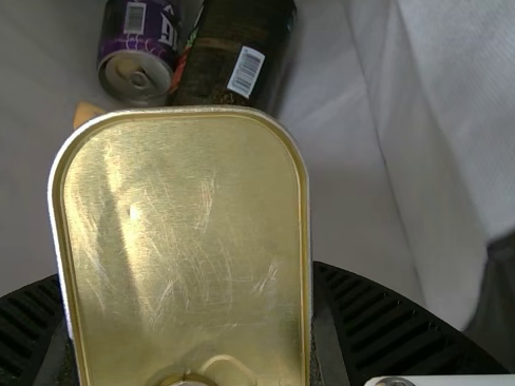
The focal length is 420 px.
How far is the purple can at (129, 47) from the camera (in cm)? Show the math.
Physical size ≈ 5.0 cm
Edges: (100, 45), (176, 51)
Size in the image = √((176 - 100)² + (51 - 45)²) = 76 px
Distance from the camera = focal length · physical size / size in the image = 420 · 5.0 / 76 = 27.6 cm
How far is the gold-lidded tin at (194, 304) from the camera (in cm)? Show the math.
Physical size ≈ 5.3 cm
Edges: (66, 310), (310, 300)
Size in the image = √((310 - 66)² + (310 - 300)²) = 244 px
Distance from the camera = focal length · physical size / size in the image = 420 · 5.3 / 244 = 9.1 cm
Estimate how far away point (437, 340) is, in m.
0.080
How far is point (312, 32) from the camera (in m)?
0.335
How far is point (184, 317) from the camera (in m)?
0.091
